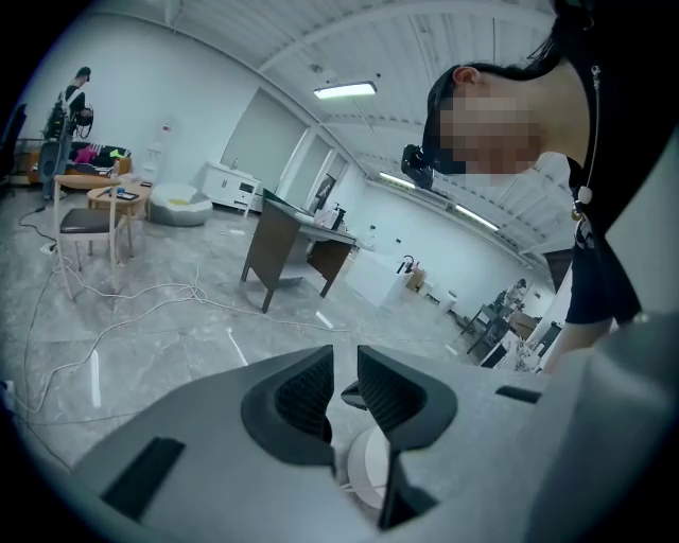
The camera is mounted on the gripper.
1. Which is at a greater distance from the camera, point [294, 158] or point [475, 354]?
1: point [294, 158]
2: point [475, 354]
1: point [294, 158]
2. please estimate depth for point [211, 317]
1: 5.4 ft
2: 1.8 ft
3: 3.8 ft
4: 2.6 ft
4: 2.6 ft
3. Find the depth of point [266, 258].
1: 7.0 ft
2: 3.5 ft
3: 1.7 ft
4: 0.8 ft
2: 3.5 ft
4. What margin of depth does point [475, 290] have over point [460, 354]?
1: 15.3 ft
2: 5.7 ft
3: 24.9 ft
4: 9.4 ft
2: 5.7 ft
5. So how far away from us is point [450, 194] in this picture?
1: 2.5 ft
2: 5.3 ft
3: 11.1 ft
3: 11.1 ft
